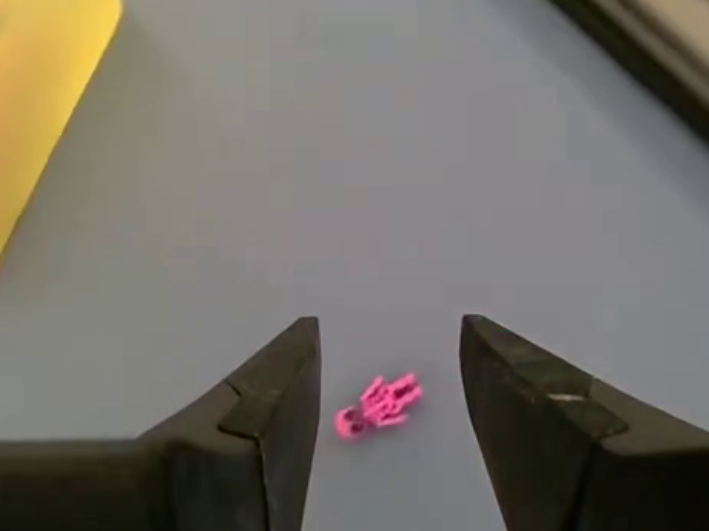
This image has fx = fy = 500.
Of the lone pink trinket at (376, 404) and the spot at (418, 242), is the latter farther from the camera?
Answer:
Yes.
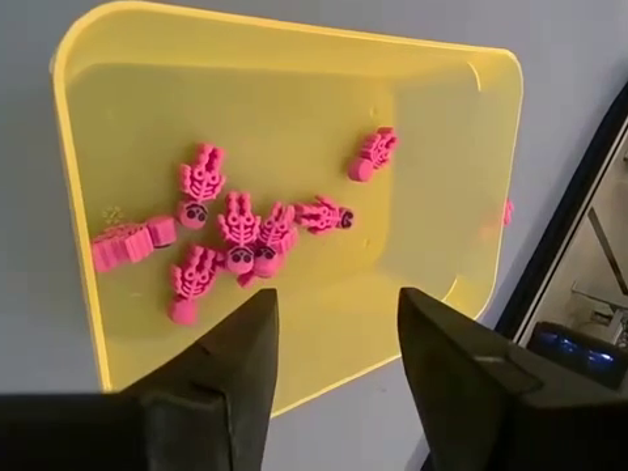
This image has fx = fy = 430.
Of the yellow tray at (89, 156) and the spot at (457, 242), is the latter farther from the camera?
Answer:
Yes.
